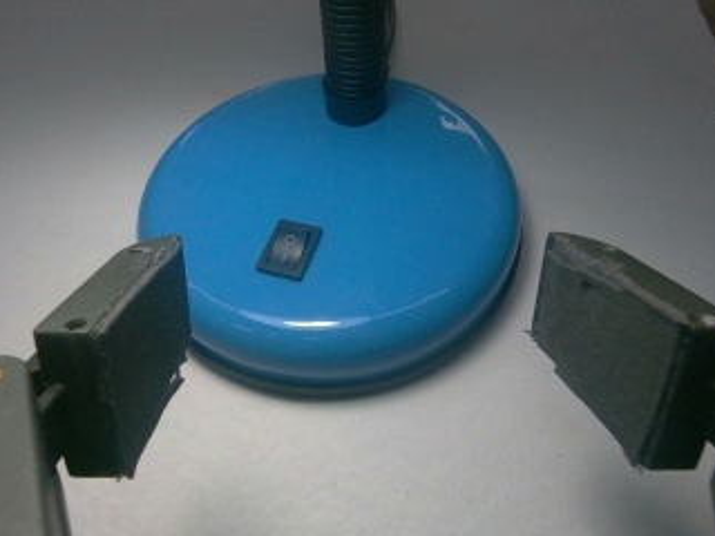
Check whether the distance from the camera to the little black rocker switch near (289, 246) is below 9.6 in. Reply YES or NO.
YES.

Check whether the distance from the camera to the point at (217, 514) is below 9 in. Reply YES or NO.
YES.

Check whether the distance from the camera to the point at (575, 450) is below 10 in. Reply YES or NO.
YES.

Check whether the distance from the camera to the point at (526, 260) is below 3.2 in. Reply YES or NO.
NO.

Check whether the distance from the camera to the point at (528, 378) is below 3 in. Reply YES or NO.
NO.

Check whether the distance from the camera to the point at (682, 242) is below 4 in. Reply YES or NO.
NO.

